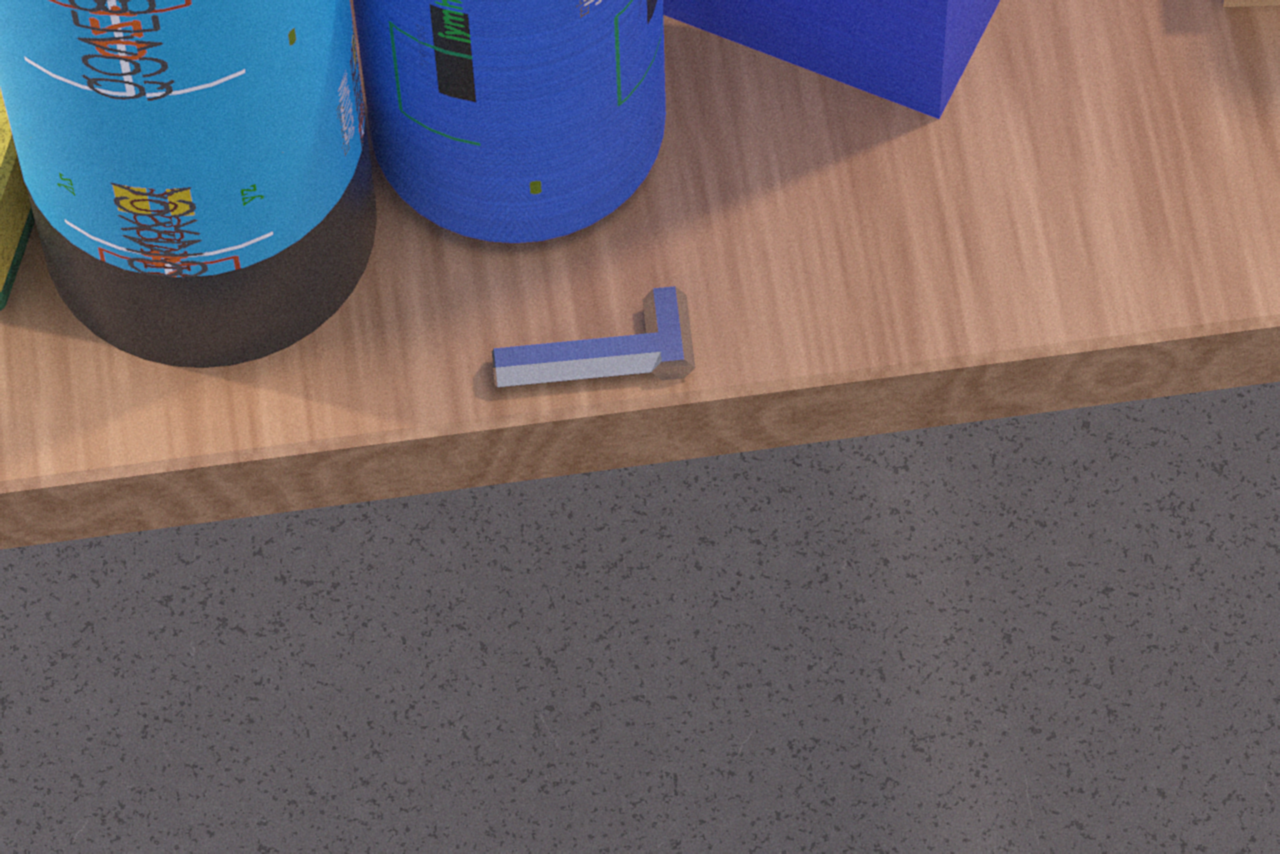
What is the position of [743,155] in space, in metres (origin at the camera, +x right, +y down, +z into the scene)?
(0.024, -0.062, 1.053)

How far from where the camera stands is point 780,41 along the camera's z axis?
3.474ft

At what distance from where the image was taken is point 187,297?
1002 mm

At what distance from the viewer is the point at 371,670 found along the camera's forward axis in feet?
5.929

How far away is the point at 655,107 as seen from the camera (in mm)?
1028

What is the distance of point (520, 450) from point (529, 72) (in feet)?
0.323

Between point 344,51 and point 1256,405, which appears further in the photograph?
point 1256,405

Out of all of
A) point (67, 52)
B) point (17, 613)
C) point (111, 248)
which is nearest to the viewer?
point (67, 52)

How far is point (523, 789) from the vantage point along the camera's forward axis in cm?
178.2

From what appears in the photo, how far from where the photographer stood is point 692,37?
106.9cm

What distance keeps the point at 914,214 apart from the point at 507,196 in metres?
0.095

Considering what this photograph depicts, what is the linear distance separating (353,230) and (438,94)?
47mm

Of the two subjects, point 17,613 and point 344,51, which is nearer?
point 344,51

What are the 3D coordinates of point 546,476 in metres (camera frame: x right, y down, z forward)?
(-0.021, 0.011, 1.045)

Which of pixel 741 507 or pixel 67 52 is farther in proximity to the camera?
pixel 741 507

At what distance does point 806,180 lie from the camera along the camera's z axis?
41.32 inches

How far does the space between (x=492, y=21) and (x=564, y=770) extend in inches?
33.67

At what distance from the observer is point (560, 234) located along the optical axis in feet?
3.399

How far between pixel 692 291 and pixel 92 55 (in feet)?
0.568

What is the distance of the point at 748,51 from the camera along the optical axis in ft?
3.499

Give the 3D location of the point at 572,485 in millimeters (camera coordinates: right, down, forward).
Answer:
(-27, 23, 1845)

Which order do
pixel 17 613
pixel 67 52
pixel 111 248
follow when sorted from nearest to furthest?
pixel 67 52 → pixel 111 248 → pixel 17 613

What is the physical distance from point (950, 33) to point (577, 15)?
0.349 ft
